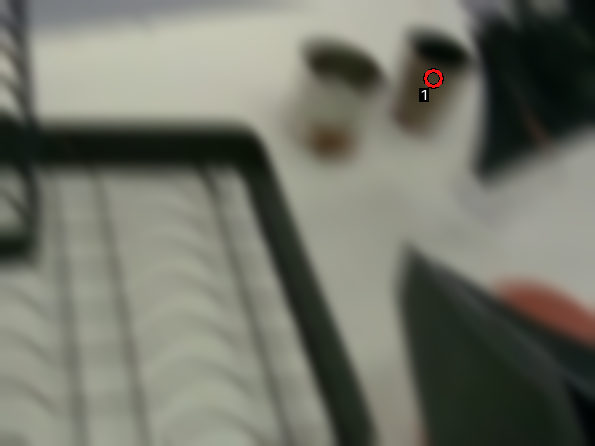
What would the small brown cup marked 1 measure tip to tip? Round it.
about 10 cm
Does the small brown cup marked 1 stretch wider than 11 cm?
nope
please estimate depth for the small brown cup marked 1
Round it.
about 70 cm
